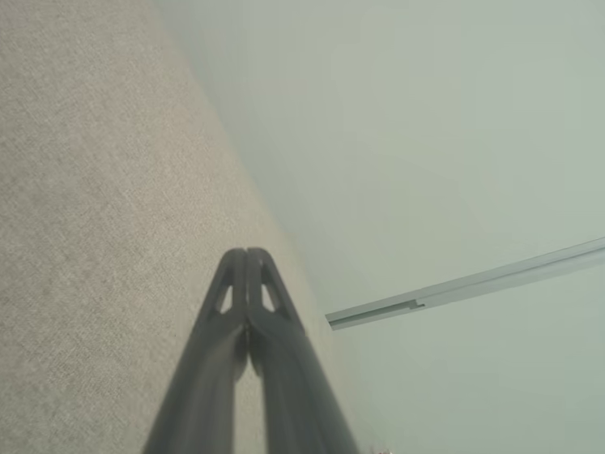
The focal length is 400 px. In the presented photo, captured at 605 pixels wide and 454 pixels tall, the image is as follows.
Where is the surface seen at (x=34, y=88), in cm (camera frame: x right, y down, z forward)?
(-13.3, -6.9, 17.9)

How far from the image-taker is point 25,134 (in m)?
0.168

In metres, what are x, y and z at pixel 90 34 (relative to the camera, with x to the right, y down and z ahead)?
(-0.136, -0.124, 0.234)

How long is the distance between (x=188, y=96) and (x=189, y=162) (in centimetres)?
7.6

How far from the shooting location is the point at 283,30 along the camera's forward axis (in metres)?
0.566

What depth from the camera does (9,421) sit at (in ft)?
0.447

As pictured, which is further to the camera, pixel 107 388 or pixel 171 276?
pixel 171 276

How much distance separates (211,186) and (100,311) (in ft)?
0.534

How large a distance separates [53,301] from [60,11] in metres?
0.173

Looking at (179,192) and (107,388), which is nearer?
(107,388)

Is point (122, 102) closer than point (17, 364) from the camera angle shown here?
No

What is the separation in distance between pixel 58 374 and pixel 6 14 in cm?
17.6

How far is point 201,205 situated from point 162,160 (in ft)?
0.158

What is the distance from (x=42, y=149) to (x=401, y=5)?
499 millimetres

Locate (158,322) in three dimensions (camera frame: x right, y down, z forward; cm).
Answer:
(-8.1, 5.4, 21.9)

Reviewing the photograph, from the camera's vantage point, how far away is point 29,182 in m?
0.163

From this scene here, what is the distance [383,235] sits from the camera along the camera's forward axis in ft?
2.671

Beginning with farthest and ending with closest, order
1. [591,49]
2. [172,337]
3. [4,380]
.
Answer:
[591,49]
[172,337]
[4,380]

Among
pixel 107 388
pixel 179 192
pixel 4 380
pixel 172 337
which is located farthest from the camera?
pixel 179 192

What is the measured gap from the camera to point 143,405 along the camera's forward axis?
19.5cm

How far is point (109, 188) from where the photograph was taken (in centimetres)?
21.0

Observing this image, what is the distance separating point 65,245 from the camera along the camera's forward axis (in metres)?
0.174

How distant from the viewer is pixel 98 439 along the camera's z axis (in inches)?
6.63
